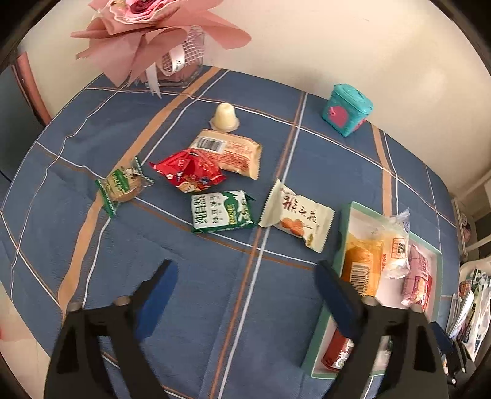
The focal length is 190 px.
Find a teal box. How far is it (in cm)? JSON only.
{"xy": [347, 114], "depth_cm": 28.5}
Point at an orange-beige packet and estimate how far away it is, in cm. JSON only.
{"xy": [231, 152], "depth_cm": 22.8}
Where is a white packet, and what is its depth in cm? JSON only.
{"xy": [297, 219], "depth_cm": 22.0}
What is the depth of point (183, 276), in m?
0.194
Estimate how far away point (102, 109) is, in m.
0.284
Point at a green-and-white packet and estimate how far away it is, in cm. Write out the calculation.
Pixel: (221, 212)
Opposite edges: (191, 213), (250, 209)
Span in pixels = √((250 - 191)² + (213 - 209)²) = 59 px
True span ≈ 6.5 cm
Distance from the camera = focal length × true span / span in pixels = 190 × 6.5 / 59 = 20.9 cm
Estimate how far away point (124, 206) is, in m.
0.214
